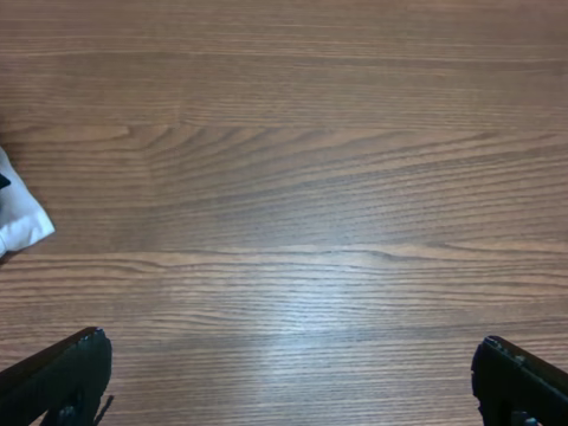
Which has the lower depth value, the point at (423, 362) or the point at (155, 114)?
(A) the point at (155, 114) (B) the point at (423, 362)
B
The point at (415, 133) or the point at (395, 297), which one's closer?
(A) the point at (415, 133) (B) the point at (395, 297)
B
how far away is the point at (548, 314) from the camera in this shot
(A) 332 mm (B) 626 mm
A
Checking: how far is the point at (240, 169) from my camera right now?
(A) 687 mm (B) 357 mm (C) 1322 mm
B
Less than 200 mm from the camera: is that where the point at (263, 115) is?
(A) No (B) Yes
A
Could you tell me how far apart the point at (548, 314) and the point at (155, 114) really are?
(A) 41 mm (B) 404 mm (C) 87 mm (D) 188 mm
B
